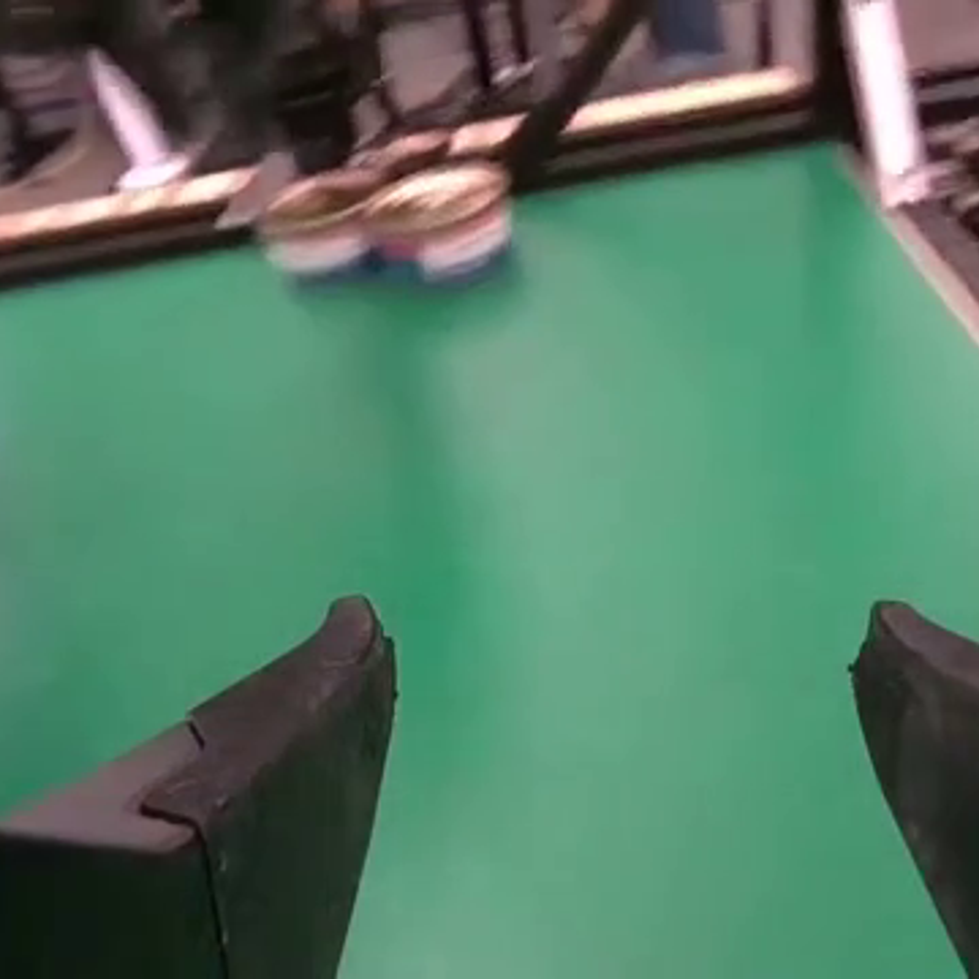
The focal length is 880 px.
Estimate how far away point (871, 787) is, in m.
0.250
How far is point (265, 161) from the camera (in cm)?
71.4
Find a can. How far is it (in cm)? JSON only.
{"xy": [439, 213], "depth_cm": 51.8}
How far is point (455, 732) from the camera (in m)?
0.290
